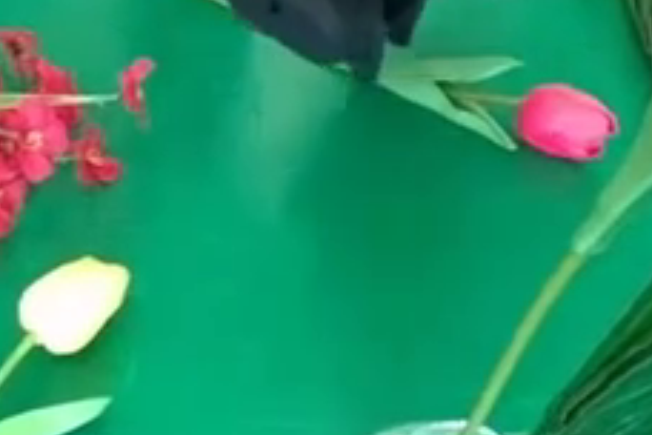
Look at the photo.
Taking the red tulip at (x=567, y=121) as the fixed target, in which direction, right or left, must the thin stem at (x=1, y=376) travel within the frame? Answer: Right.
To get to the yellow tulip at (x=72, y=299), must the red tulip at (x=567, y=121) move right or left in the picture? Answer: Left.
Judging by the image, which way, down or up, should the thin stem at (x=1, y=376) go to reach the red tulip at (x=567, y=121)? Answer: Up.
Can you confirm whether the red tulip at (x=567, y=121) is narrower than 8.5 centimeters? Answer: Yes.
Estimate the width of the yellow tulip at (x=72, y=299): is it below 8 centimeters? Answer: Yes.
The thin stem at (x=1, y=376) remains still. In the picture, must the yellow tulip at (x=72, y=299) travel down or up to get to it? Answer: Down.
